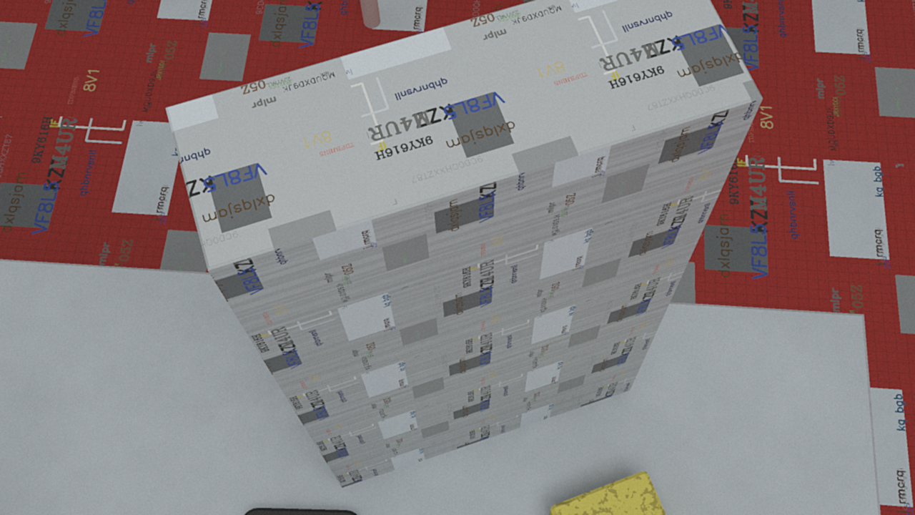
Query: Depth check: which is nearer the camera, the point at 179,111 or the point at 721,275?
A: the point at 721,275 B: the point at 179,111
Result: B
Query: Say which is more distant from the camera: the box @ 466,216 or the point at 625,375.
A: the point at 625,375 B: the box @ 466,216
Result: A
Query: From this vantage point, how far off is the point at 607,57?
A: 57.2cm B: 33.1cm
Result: B
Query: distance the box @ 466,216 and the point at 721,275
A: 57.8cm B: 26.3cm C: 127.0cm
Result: C
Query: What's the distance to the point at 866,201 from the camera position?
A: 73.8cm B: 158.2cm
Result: B
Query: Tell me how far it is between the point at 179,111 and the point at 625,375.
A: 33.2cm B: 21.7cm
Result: A
